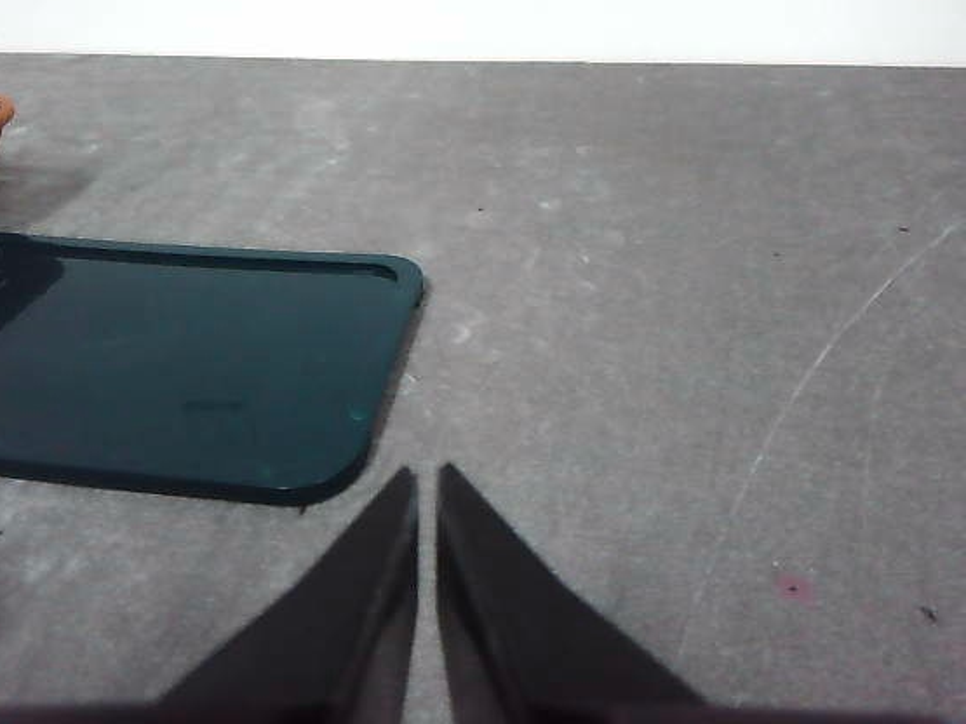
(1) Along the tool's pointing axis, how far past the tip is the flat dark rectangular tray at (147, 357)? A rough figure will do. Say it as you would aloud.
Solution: Twenty-one centimetres
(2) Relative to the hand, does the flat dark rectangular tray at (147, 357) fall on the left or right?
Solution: Left
